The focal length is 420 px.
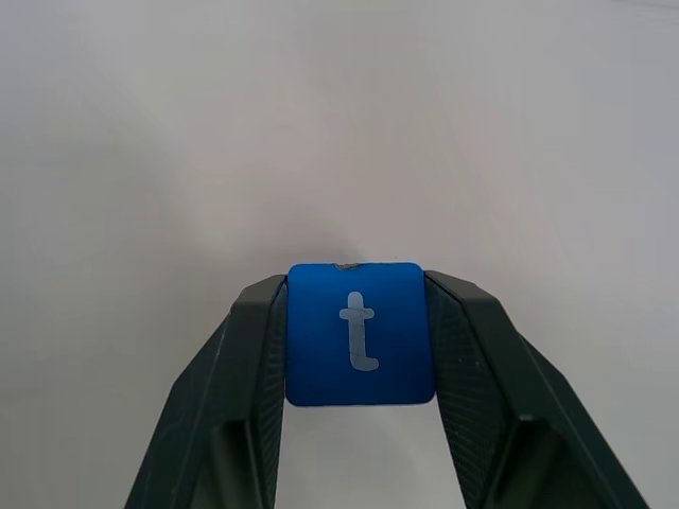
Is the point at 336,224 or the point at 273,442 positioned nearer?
the point at 273,442

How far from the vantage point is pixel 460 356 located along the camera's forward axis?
7.1 centimetres

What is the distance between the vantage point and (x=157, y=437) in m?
0.06

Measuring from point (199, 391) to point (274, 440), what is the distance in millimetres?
18

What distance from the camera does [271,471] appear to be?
0.234ft

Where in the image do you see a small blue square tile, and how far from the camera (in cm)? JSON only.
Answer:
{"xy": [361, 333], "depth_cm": 8.9}

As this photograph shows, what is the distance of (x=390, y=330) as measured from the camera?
0.09 m

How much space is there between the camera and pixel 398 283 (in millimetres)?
93

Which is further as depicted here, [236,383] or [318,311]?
[318,311]

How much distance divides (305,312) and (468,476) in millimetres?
43

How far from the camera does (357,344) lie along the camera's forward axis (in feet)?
0.29

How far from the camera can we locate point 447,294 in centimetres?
7.9

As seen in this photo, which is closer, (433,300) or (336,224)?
(433,300)

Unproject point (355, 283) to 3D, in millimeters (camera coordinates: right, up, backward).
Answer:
(5, -6, -94)

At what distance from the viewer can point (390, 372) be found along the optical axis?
0.09 meters

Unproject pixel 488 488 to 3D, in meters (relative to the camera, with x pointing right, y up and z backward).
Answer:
(0.024, -0.036, -0.065)

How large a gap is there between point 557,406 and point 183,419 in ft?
0.18

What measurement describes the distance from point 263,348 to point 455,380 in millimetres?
34
